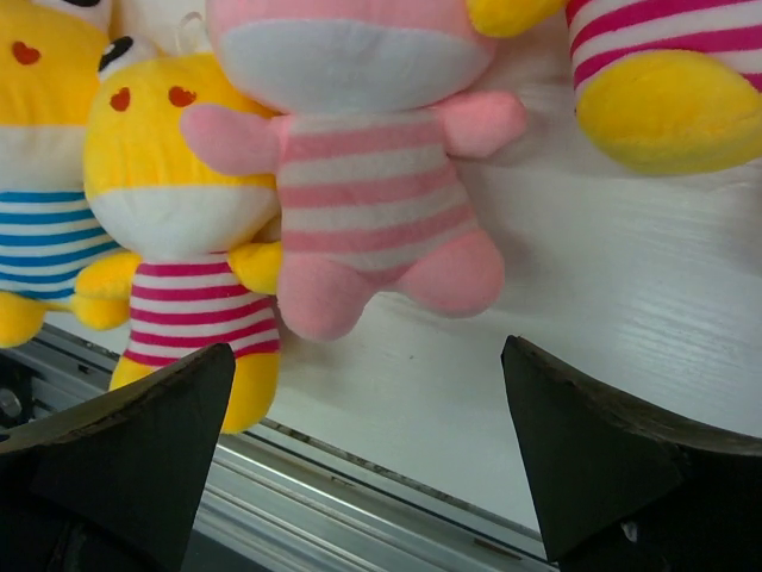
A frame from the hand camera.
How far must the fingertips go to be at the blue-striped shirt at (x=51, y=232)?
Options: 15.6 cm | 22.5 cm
22.5 cm
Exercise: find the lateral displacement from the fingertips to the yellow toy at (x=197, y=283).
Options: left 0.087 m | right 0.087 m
left 0.087 m
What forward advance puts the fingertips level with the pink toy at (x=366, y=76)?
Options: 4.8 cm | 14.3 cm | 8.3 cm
8.3 cm
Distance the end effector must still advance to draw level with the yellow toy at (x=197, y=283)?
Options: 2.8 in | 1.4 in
2.8 in
